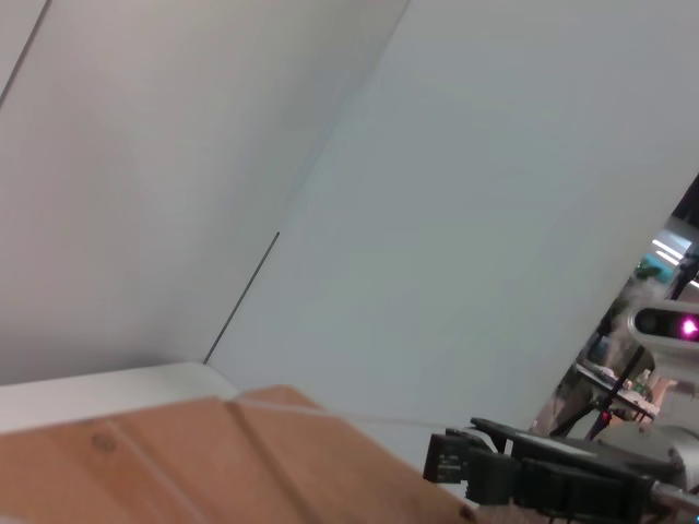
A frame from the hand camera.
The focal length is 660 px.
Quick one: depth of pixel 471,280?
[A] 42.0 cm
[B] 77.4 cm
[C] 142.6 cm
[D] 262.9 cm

[B]

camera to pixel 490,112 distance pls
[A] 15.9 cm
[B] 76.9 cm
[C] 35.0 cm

[B]

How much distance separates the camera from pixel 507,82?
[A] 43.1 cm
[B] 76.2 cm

[B]

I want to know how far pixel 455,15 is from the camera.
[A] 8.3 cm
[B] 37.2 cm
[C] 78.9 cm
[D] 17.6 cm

[C]

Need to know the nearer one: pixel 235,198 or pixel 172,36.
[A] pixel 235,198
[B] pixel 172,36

[B]

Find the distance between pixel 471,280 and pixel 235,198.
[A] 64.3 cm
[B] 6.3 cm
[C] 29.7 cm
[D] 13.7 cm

[C]

